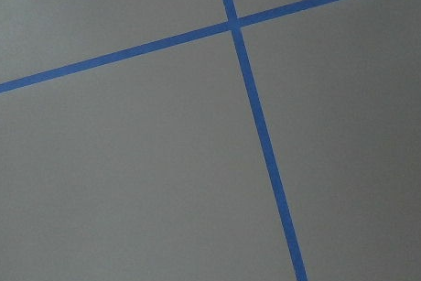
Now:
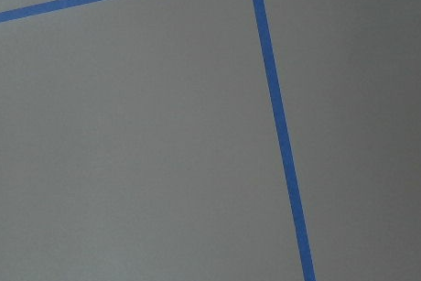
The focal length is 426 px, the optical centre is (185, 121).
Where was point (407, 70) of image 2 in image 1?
[389, 116]
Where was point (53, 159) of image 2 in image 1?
[60, 218]
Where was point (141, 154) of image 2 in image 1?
[142, 208]
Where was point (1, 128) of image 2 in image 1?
[10, 191]
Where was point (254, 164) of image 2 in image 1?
[250, 213]
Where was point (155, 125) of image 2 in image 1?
[154, 181]
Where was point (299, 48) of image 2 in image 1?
[285, 100]
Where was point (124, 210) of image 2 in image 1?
[130, 264]
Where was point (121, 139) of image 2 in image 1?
[123, 195]
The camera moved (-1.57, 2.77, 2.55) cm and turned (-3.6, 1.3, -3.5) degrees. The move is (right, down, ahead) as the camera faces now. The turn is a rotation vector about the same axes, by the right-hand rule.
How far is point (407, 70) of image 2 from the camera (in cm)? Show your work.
Match in image 1: (389, 116)
Lens distortion: small
With the camera's turn undone = (389, 116) rotated by (3.6, -1.3, 3.5) degrees = (378, 101)
Parallax in y = 101 − 70 = 31 px
Pixels from centre = 101 − 121 = -20 px
Depth = (focal length × move down − pixels from centre × move ahead) ÷ parallax = (426 × 2.77 − (-20) × 2.55) ÷ 31 = (1180.02 − (-51)) ÷ 31 = 1231.02 ÷ 31 = 39.7 cm
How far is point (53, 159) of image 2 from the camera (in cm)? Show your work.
Match in image 1: (60, 218)
Lens distortion: small
With the camera's turn undone = (60, 218) rotated by (3.6, -1.3, 3.5) degrees = (46, 183)
Parallax in y = 183 − 159 = 24 px
Pixels from centre = 183 − 121 = 62 px
Depth = (focal length × move down − pixels from centre × move ahead) ÷ parallax = (426 × 2.77 − 62 × 2.55) ÷ 24 = (1180.02 − 158.1) ÷ 24 = 1021.92 ÷ 24 = 42.6 cm
